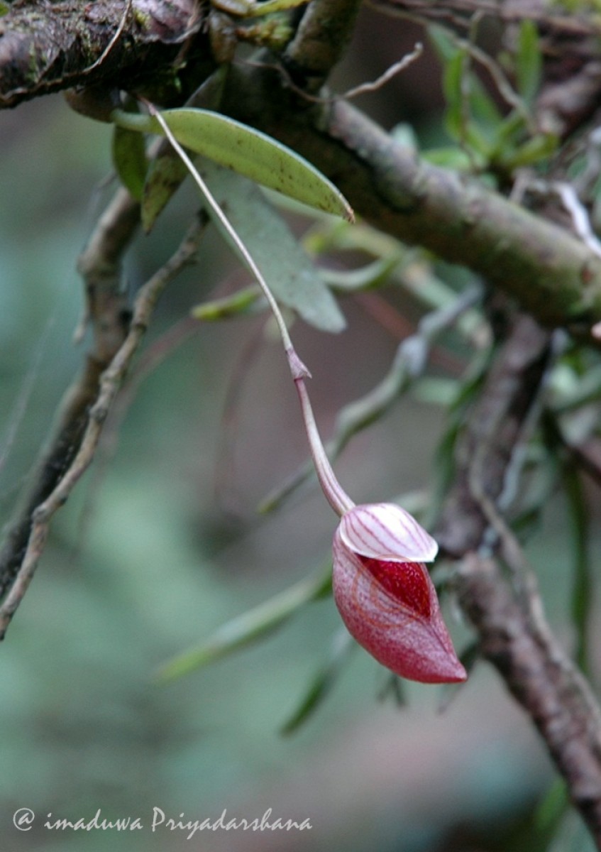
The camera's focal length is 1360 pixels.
distance from camera to the spot at 3,65 in cm? No need to be exact.
Answer: 13 cm
distance from camera to the dark red petal at pixel 401,582 in cm? No need to be exact.
Answer: 13 cm
distance from camera to the green leaf at pixel 246,155 in cm? No need to be exact.
Answer: 14 cm
